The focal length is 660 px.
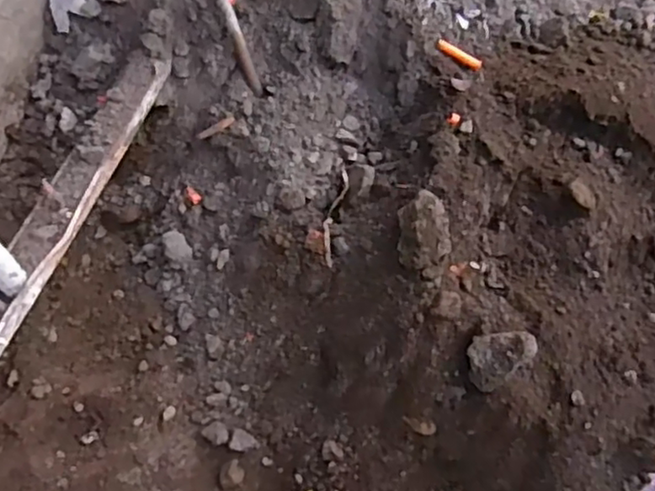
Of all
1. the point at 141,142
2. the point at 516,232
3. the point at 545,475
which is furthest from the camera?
the point at 141,142

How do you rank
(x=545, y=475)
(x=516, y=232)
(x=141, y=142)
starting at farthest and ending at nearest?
(x=141, y=142) → (x=516, y=232) → (x=545, y=475)

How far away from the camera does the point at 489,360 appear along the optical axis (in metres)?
1.178

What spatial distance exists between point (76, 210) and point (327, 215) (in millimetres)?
481

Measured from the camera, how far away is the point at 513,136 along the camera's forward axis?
1.346 meters

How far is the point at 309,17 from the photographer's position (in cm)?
140.5

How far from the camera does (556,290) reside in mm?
1298

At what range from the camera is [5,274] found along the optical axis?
108.6 cm

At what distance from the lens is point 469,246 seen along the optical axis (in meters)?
1.271

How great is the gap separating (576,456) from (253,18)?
1084mm

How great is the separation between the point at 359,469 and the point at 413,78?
803mm

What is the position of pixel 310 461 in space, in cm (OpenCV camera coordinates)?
(-3.3, 42.3, 133.0)

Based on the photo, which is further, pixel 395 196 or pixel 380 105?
pixel 380 105

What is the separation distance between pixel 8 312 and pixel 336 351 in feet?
1.907

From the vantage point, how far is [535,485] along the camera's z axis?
1.223 metres

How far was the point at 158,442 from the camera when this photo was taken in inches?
53.84

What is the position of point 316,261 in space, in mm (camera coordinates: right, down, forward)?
(-22, 31, 1345)

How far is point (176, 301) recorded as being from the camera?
1.474 m

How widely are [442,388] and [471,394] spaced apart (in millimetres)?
53

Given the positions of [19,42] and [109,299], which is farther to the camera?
[109,299]

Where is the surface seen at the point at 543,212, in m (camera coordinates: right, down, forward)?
(0.445, -0.068, 1.355)

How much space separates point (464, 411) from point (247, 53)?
0.852 m

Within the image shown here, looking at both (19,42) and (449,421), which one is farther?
(19,42)
